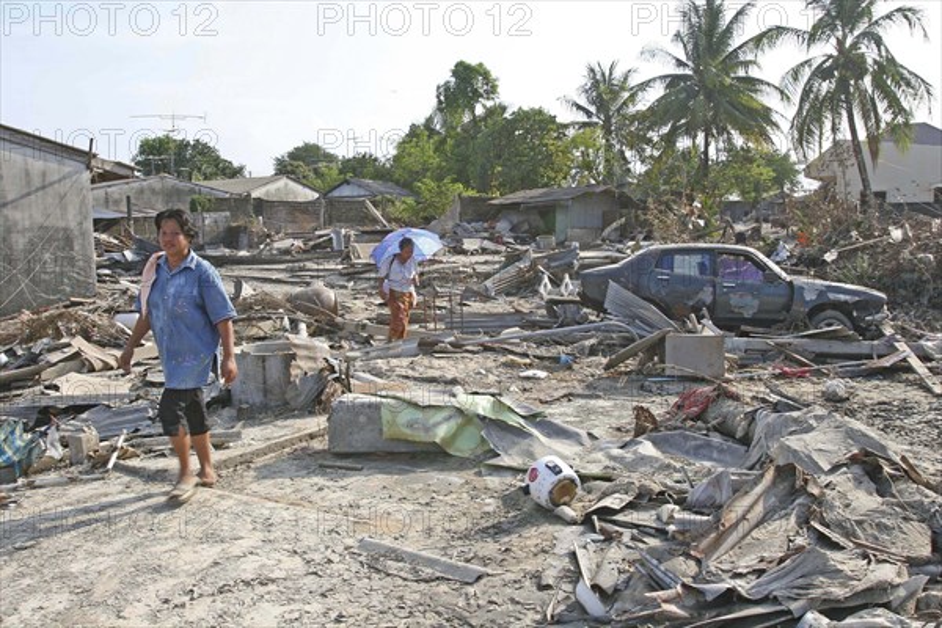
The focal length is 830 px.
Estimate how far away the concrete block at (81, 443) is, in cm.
640.6
